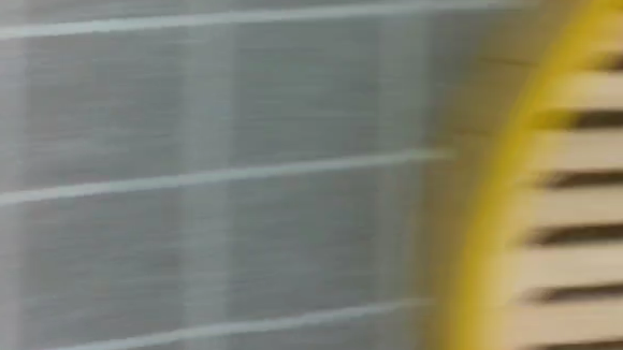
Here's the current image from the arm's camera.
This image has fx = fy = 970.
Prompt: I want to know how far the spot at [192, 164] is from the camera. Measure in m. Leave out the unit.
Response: 0.257

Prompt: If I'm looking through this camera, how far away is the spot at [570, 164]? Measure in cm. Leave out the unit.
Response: 23.3

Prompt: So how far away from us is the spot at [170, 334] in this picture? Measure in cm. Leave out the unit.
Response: 26.1

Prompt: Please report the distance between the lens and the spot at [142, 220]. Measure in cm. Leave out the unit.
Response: 25.7

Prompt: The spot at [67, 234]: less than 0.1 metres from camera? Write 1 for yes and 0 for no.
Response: 0

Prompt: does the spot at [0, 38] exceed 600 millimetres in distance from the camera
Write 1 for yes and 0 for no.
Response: 0

